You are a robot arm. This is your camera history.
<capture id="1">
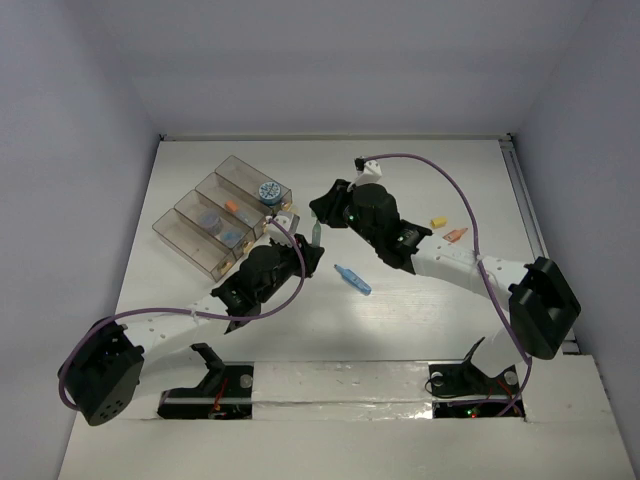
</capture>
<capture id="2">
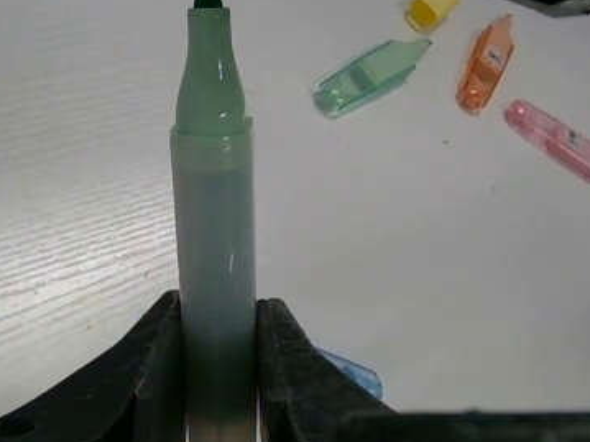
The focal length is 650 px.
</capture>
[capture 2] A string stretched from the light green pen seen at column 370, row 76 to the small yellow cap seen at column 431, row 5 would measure 93 millimeters.
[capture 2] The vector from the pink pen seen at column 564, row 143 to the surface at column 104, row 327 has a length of 355 millimeters.
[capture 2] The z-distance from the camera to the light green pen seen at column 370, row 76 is 405 millimeters.
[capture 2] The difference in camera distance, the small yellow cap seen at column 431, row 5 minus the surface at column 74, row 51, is 131 millimeters.
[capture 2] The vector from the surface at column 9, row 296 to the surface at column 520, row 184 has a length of 333 millimeters.
